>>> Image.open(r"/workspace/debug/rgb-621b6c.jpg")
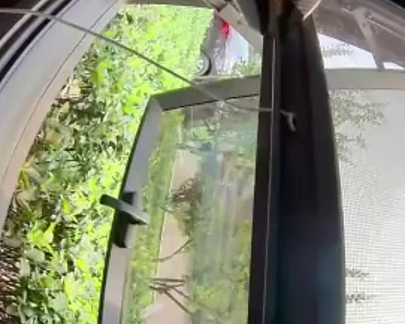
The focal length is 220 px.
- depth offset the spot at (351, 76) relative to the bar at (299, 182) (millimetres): 333
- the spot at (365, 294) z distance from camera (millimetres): 257
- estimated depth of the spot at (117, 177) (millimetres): 699
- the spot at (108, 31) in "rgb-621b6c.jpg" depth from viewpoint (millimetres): 573
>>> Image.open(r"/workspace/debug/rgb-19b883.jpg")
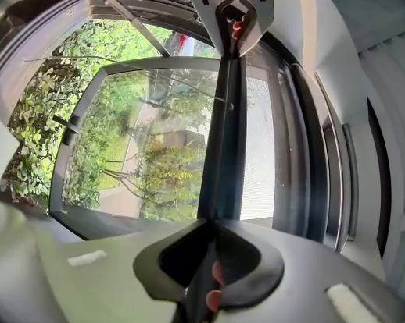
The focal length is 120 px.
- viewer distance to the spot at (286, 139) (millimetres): 293
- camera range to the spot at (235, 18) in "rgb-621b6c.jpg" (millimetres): 435
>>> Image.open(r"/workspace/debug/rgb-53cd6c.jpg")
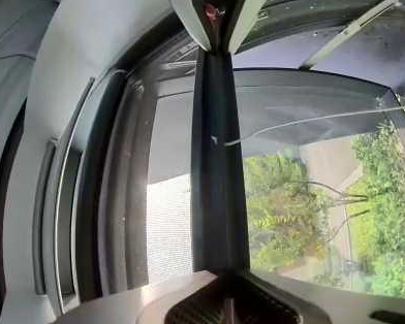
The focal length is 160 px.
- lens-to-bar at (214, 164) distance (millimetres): 127
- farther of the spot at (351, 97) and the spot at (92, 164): spot at (351, 97)
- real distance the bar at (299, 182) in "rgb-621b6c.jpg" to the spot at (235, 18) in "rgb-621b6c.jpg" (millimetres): 435
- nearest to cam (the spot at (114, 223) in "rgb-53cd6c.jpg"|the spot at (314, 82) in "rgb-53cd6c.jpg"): spot at (114, 223) in "rgb-53cd6c.jpg"
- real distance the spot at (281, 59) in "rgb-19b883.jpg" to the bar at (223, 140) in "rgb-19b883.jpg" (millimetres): 453
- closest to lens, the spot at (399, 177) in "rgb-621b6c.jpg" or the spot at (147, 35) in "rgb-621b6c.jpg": spot at (399, 177) in "rgb-621b6c.jpg"
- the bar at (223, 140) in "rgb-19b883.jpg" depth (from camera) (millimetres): 124
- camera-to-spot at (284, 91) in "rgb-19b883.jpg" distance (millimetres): 315
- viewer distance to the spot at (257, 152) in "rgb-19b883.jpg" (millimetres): 325
